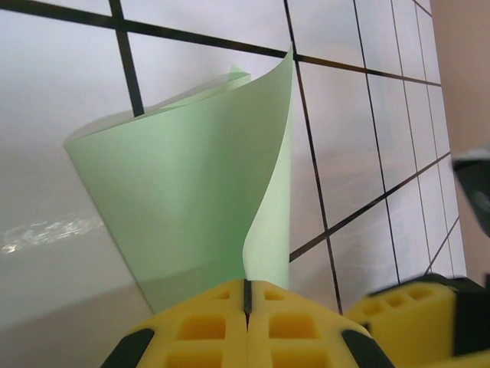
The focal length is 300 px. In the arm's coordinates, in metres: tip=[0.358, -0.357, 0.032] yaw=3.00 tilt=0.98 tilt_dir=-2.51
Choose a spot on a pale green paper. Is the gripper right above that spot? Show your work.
Pale green paper: pixel (186, 180)
Going straight down, the gripper lands at: (210, 289)
Offset right in the image ≈ -0.012 m
Offset up in the image ≈ 0.037 m
Image right, in the arm's axes = (cos(yaw), sin(yaw)) = (cos(3.00), sin(3.00)) = (-0.990, 0.141)
Image up, in the arm's axes = (-sin(yaw), cos(yaw)) = (-0.141, -0.990)
Move = offset right × image right + offset up × image up = -0.012 × (-0.990, 0.141) + 0.037 × (-0.141, -0.990) = (0.007, -0.038) m
Target = tip + move = (0.358, -0.357) + (0.007, -0.038) = (0.365, -0.395) m
Length of the move = √(0.007² + (-0.038)²) = 0.039 m
Lined up (within 0.02 m)? 0.039 ≥ 0.02, so no
